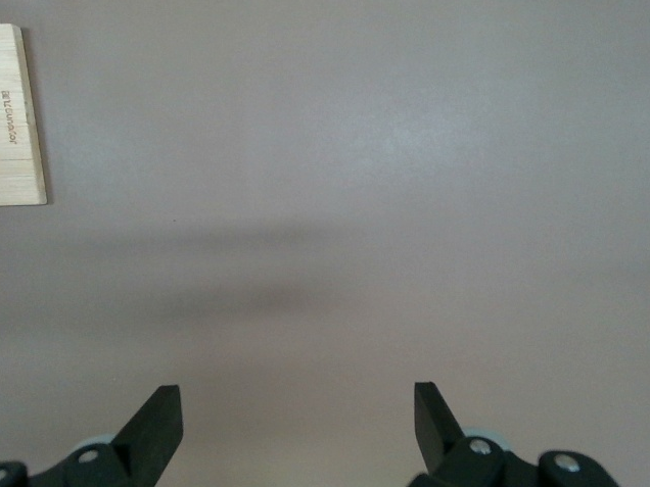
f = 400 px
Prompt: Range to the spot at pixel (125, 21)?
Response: It's about 21.1 in away.

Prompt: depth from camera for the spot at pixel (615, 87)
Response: Its depth is about 20.9 in.

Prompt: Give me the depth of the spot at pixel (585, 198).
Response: 21.9 in from the camera.

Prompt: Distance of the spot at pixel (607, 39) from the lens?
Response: About 20.5 in from the camera.

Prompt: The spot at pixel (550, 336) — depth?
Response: Approximately 23.2 in.

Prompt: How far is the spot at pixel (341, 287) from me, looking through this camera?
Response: Its depth is about 23.1 in.

